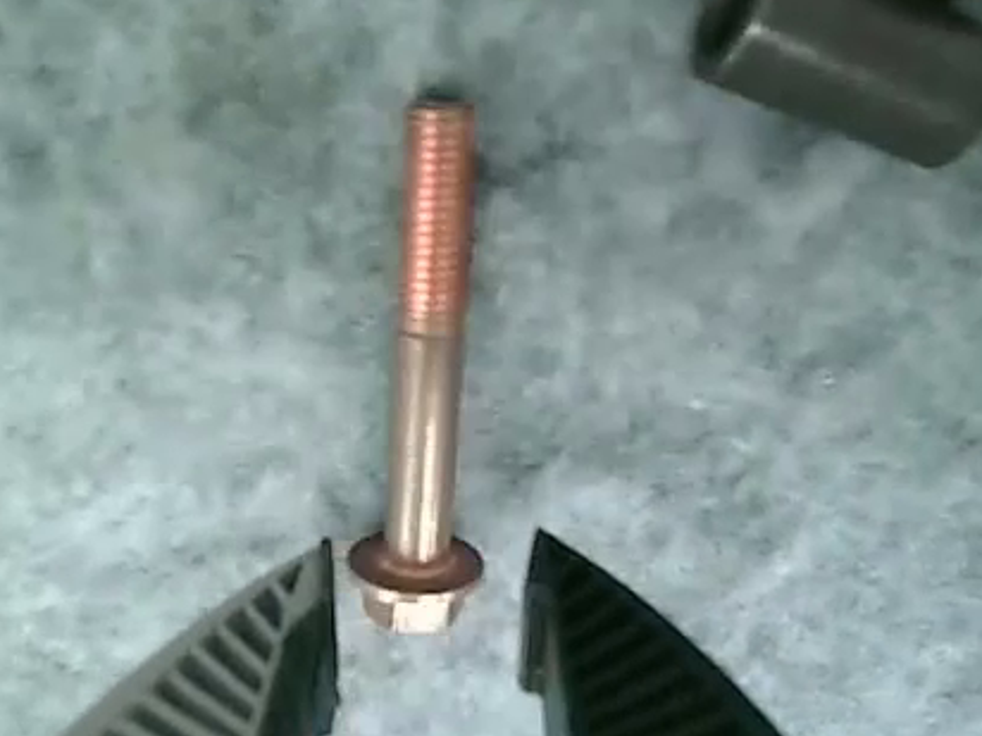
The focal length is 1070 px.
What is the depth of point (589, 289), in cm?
15.3
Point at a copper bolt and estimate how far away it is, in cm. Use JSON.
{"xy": [425, 351], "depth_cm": 14.9}
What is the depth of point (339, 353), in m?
0.15
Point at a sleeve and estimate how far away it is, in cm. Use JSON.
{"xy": [847, 51], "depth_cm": 13.0}
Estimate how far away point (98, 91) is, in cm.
13.5
